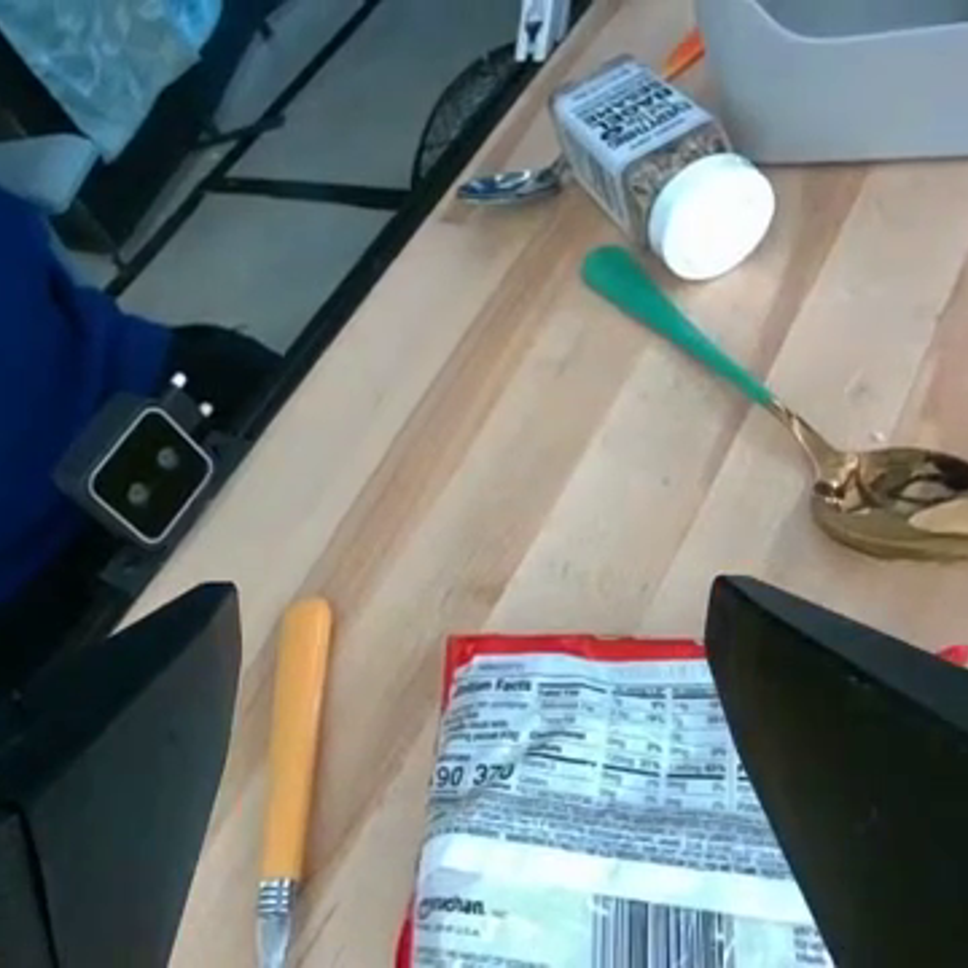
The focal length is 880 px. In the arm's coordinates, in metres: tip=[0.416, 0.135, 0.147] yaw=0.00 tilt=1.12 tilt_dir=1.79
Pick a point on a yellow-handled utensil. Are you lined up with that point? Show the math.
Yellow-handled utensil: at (286, 754)
Where the gripper would land, going straight down: (677, 894)
Offset right in the image ≈ -0.113 m
Offset up in the image ≈ 0.058 m
Image right, in the arm's axes = (cos(yaw), sin(yaw)) = (cos(0.00), sin(0.00)) = (1.000, 0.000)
Image up, in the arm's axes = (-sin(yaw), cos(yaw)) = (0.000, 1.000)
Move = offset right × image right + offset up × image up = -0.113 × (1.000, 0.000) + 0.058 × (0.000, 1.000) = (-0.113, 0.058) m
New position = tip + move = (0.416, 0.135) + (-0.113, 0.058) = (0.303, 0.193) m
Distance to move = √((-0.113)² + 0.058²) = 0.127 m
Lined up (within 0.02 m)? 0.127 ≥ 0.02, so no
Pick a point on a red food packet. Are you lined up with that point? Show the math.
Red food packet: at (614, 805)
Where the gripper would land, going straight down: (677, 894)
Offset right in the image ≈ -0.011 m
Offset up in the image ≈ 0.021 m
Image right, in the arm's axes = (cos(yaw), sin(yaw)) = (cos(0.00), sin(0.00)) = (1.000, 0.000)
Image up, in the arm's axes = (-sin(yaw), cos(yaw)) = (0.000, 1.000)
Move = offset right × image right + offset up × image up = -0.011 × (1.000, 0.000) + 0.021 × (0.000, 1.000) = (-0.011, 0.021) m
New position = tip + move = (0.416, 0.135) + (-0.011, 0.021) = (0.405, 0.156) m
Distance to move = √((-0.011)² + 0.021²) = 0.024 m
Lined up (within 0.02 m)? 0.024 ≥ 0.02, so no
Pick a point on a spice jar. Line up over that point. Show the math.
Spice jar: at (657, 157)
Where the gripper would land, going straight down: (677, 894)
Offset right in the image ≈ 0.045 m (measured in the arm's xy plane; from this camera angle, the point appears left of the landing spot)
Offset up in the image ≈ 0.245 m
Image right, in the arm's axes = (cos(yaw), sin(yaw)) = (cos(0.00), sin(0.00)) = (1.000, 0.000)
Image up, in the arm's axes = (-sin(yaw), cos(yaw)) = (0.000, 1.000)
Move = offset right × image right + offset up × image up = 0.045 × (1.000, 0.000) + 0.245 × (0.000, 1.000) = (0.045, 0.245) m
New position = tip + move = (0.416, 0.135) + (0.045, 0.245) = (0.461, 0.380) m
Distance to move = √(0.045² + 0.245²) = 0.249 m
Lined up before the move (within 0.02 m)? 0.249 ≥ 0.02, so no
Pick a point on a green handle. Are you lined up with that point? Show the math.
Green handle: at (708, 350)
Where the gripper would land, going straight down: (677, 894)
Offset right in the image ≈ 0.043 m
Offset up in the image ≈ 0.182 m
Image right, in the arm's axes = (cos(yaw), sin(yaw)) = (cos(0.00), sin(0.00)) = (1.000, 0.000)
Image up, in the arm's axes = (-sin(yaw), cos(yaw)) = (0.000, 1.000)
Move = offset right × image right + offset up × image up = 0.043 × (1.000, 0.000) + 0.182 × (0.000, 1.000) = (0.043, 0.182) m
New position = tip + move = (0.416, 0.135) + (0.043, 0.182) = (0.459, 0.317) m
Distance to move = √(0.043² + 0.182²) = 0.187 m
Lined up (within 0.02 m)? 0.187 ≥ 0.02, so no
